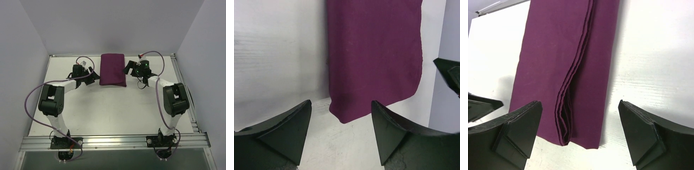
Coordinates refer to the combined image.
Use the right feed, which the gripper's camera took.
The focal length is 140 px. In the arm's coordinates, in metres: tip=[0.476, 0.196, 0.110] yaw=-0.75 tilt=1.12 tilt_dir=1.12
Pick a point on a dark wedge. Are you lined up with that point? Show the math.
Dark wedge: pixel (482, 105)
Where the gripper would land if lowered vertically: (610, 104)
Error right in the picture ≈ -0.219 m
Error up in the picture ≈ -0.003 m
Picture right, in the arm's axes = (cos(yaw), sin(yaw)) = (cos(-0.75), sin(-0.75)) = (0.732, -0.682)
Picture up, in the arm's axes = (-sin(yaw), cos(yaw)) = (0.682, 0.732)
Move = error right * picture right + error up * picture up = -0.219 * (0.732, -0.682) + (-0.003) * (0.682, 0.732) = (-0.162, 0.147) m
Target = tip + move = (0.476, 0.196) + (-0.162, 0.147) = (0.314, 0.343) m
Distance to move = sqrt((-0.162)^2 + 0.147^2) = 0.219 m
Lined up (within 0.02 m)? 0.219 >= 0.02, so no
